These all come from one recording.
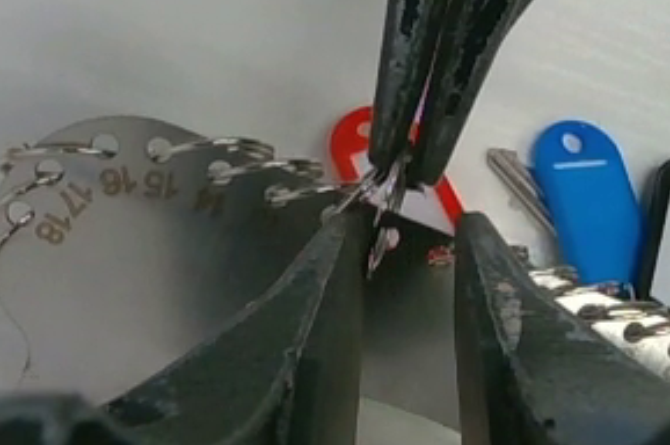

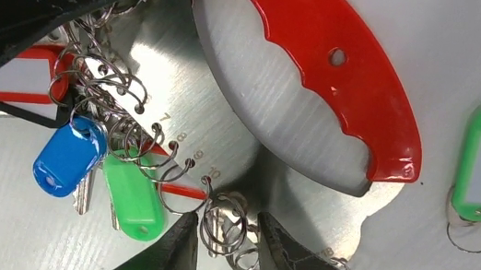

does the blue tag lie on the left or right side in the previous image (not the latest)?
right

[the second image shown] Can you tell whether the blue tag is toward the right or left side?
left

